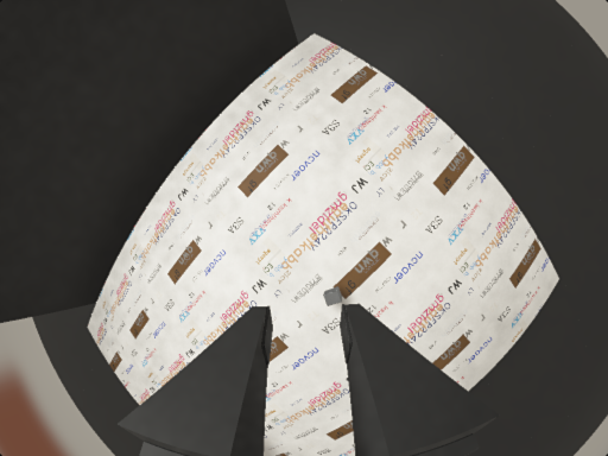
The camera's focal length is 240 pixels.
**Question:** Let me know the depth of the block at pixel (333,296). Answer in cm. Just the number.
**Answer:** 36.0

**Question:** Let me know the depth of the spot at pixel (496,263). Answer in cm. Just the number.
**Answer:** 33.6

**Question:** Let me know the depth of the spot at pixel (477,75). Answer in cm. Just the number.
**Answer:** 91.9

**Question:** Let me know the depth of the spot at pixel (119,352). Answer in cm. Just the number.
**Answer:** 48.8

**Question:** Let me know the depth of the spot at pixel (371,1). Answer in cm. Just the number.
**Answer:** 104.2

